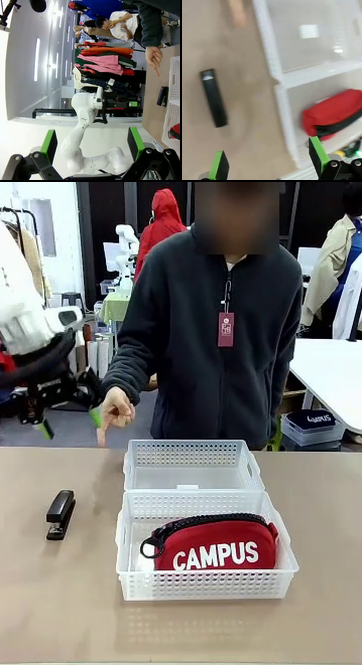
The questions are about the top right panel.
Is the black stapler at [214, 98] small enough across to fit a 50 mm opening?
yes
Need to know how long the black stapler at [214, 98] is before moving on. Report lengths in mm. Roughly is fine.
114 mm
